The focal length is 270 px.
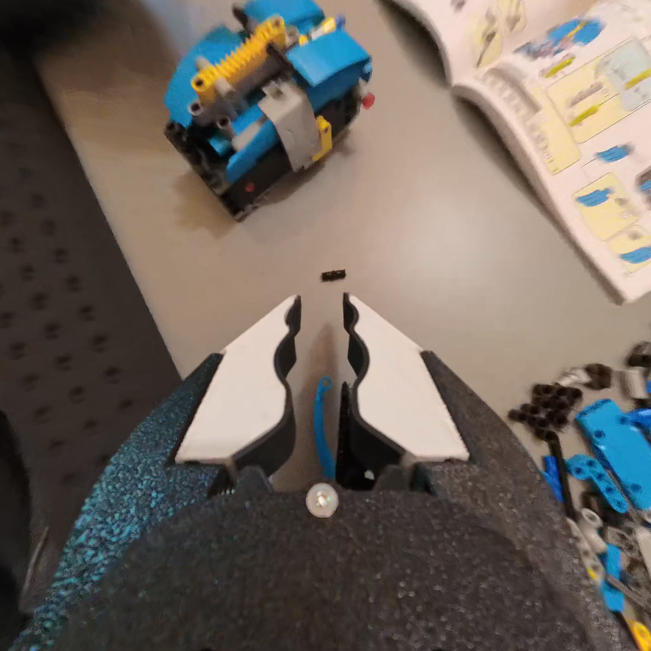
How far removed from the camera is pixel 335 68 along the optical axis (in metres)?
0.142

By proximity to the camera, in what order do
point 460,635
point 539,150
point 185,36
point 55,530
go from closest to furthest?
1. point 460,635
2. point 55,530
3. point 539,150
4. point 185,36

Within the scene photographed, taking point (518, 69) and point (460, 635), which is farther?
point (518, 69)

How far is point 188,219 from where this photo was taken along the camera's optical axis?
195 mm

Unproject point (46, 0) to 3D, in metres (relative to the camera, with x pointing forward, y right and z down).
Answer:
(0.198, -0.203, -0.236)

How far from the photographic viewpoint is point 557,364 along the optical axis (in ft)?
0.560

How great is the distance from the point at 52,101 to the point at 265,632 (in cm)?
34.2

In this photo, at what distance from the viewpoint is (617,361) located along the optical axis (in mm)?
169

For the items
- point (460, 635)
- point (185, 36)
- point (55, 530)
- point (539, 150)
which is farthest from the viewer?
point (185, 36)

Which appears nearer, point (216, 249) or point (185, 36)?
point (216, 249)

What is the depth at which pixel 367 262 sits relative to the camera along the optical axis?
185mm

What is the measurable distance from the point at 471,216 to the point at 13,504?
32.6 centimetres

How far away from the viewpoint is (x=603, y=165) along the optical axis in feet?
0.583

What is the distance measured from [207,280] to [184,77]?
0.111 metres

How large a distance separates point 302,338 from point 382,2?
26.3 centimetres

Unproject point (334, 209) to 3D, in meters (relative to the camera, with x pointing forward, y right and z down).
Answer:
(0.191, 0.006, -0.081)

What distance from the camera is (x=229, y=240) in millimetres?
191

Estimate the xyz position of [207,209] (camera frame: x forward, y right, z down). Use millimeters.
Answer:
(195, -85, -83)

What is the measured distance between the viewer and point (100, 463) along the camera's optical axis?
0.157m

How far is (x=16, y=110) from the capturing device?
0.189 m

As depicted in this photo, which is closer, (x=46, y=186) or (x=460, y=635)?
(x=460, y=635)

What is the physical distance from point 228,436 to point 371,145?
210 millimetres

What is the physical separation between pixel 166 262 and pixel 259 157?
0.315ft
